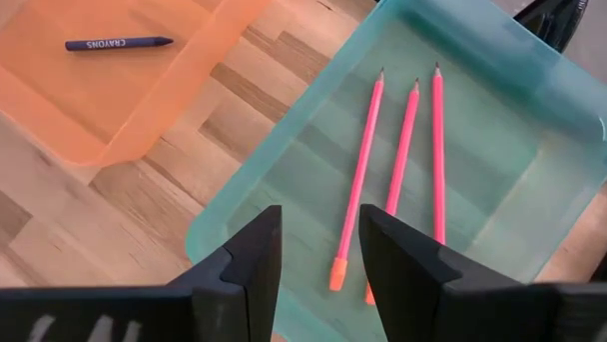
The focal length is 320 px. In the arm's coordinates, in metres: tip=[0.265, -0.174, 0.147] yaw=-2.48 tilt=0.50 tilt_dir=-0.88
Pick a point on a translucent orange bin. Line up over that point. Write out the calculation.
Translucent orange bin: at (95, 101)
Going straight down, the gripper lands at: (310, 211)
Gap right in the picture ≈ -0.182 m
Gap up in the picture ≈ 0.091 m
Picture right, in the arm's axes = (cos(yaw), sin(yaw)) = (cos(-2.48), sin(-2.48)) = (-0.789, -0.614)
Picture up, in the arm's axes = (-sin(yaw), cos(yaw)) = (0.614, -0.789)
Move = gap right × picture right + gap up × picture up = -0.182 × (-0.789, -0.614) + 0.091 × (0.614, -0.789) = (0.199, 0.040) m
Target = tip + move = (0.265, -0.174) + (0.199, 0.040) = (0.464, -0.134) m
Length of the move = √(0.199² + 0.040²) = 0.203 m
Lined up before moving (within 0.02 m)? 0.203 ≥ 0.02, so no
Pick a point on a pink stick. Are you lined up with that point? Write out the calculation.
Pink stick: at (437, 88)
Going straight down, the gripper lands at: (310, 211)
Gap right in the picture ≈ 0.108 m
Gap up in the picture ≈ 0.102 m
Picture right, in the arm's axes = (cos(yaw), sin(yaw)) = (cos(-2.48), sin(-2.48)) = (-0.789, -0.614)
Picture up, in the arm's axes = (-sin(yaw), cos(yaw)) = (0.614, -0.789)
Move = gap right × picture right + gap up × picture up = 0.108 × (-0.789, -0.614) + 0.102 × (0.614, -0.789) = (-0.023, -0.147) m
Target = tip + move = (0.265, -0.174) + (-0.023, -0.147) = (0.242, -0.321) m
Length of the move = √((-0.023)² + (-0.147)²) = 0.149 m
Lined up (within 0.02 m)? 0.149 ≥ 0.02, so no
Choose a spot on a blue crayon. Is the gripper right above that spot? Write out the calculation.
Blue crayon: at (135, 42)
Going straight down, the gripper lands at: (310, 211)
Gap right in the picture ≈ -0.147 m
Gap up in the picture ≈ 0.140 m
Picture right, in the arm's axes = (cos(yaw), sin(yaw)) = (cos(-2.48), sin(-2.48)) = (-0.789, -0.614)
Picture up, in the arm's axes = (-sin(yaw), cos(yaw)) = (0.614, -0.789)
Move = gap right × picture right + gap up × picture up = -0.147 × (-0.789, -0.614) + 0.140 × (0.614, -0.789) = (0.202, -0.020) m
Target = tip + move = (0.265, -0.174) + (0.202, -0.020) = (0.467, -0.194) m
Length of the move = √(0.202² + (-0.020)²) = 0.203 m
Lined up (within 0.02 m)? 0.203 ≥ 0.02, so no
